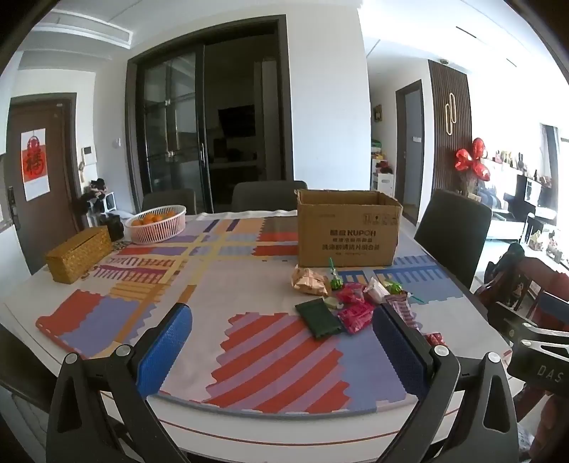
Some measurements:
What's the distance from my viewpoint to the surface at (218, 114)?
(A) 897 mm (B) 1751 mm
B

What is the true 3D distance from the surface at (136, 135) to the surface at (128, 226)?
(A) 2899 mm (B) 1597 mm (C) 484 mm (D) 879 mm
B

How far from the surface at (260, 95) is the surface at (238, 352)?
(A) 2919 mm (B) 1894 mm
B

